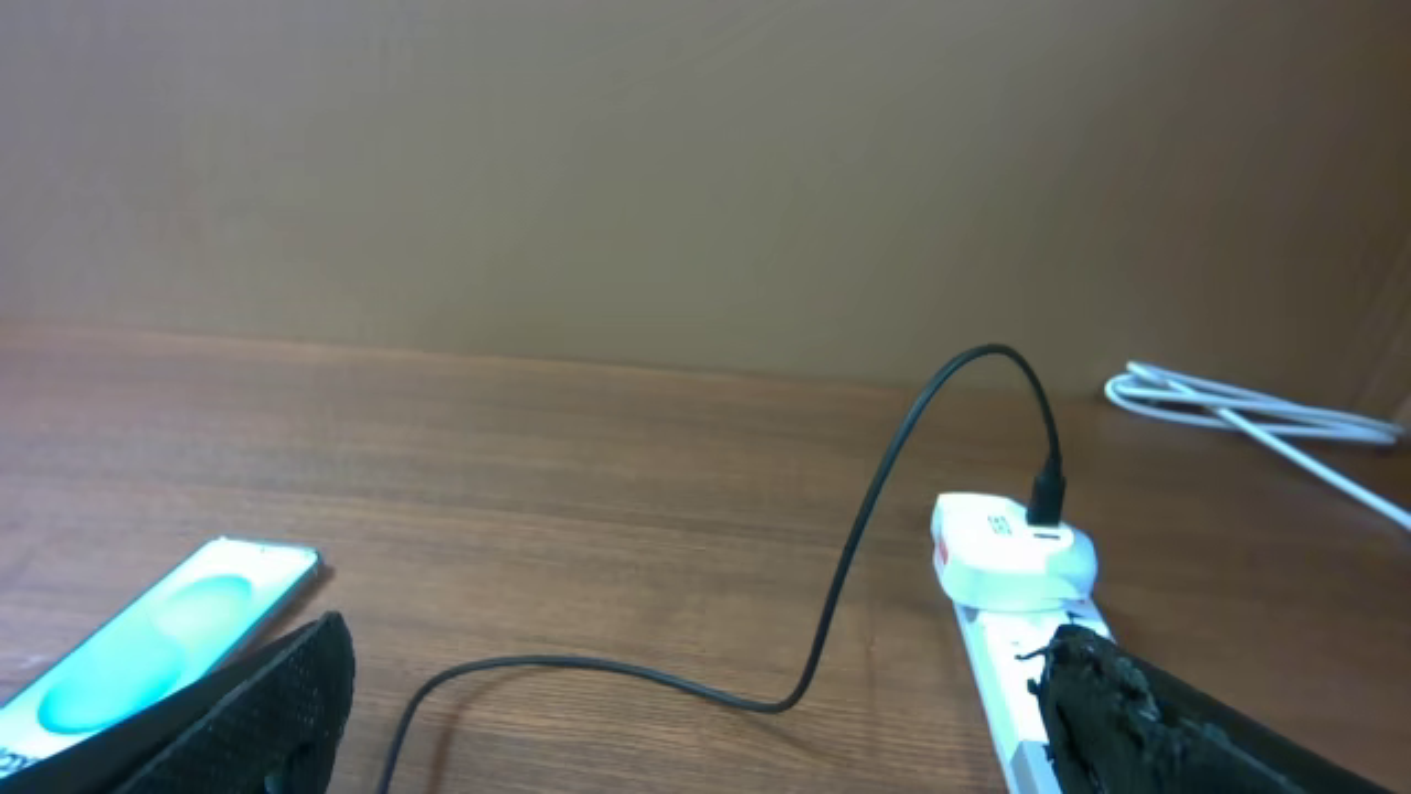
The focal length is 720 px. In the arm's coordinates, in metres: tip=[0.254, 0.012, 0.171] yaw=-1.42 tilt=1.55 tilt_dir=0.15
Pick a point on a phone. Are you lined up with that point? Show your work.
Phone: pixel (203, 609)
Where the gripper would land if it went straight down: below the image
Gap right in the image ~ -0.231 m
Gap up in the image ~ 0.190 m
Image right, in the arm's axes = (cos(yaw), sin(yaw)) = (cos(-1.42), sin(-1.42)) = (0.150, -0.989)
Image up, in the arm's axes = (-sin(yaw), cos(yaw)) = (0.989, 0.150)
Move = gap right * image right + gap up * image up = -0.231 * (0.150, -0.989) + 0.190 * (0.989, 0.150) = (0.153, 0.257) m
New position = tip + move = (0.254, 0.012) + (0.153, 0.257) = (0.407, 0.269) m
Length of the move = sqrt(0.153**2 + 0.257**2) = 0.299 m
Lined up (within 0.02 m)? 0.299 >= 0.02, so no
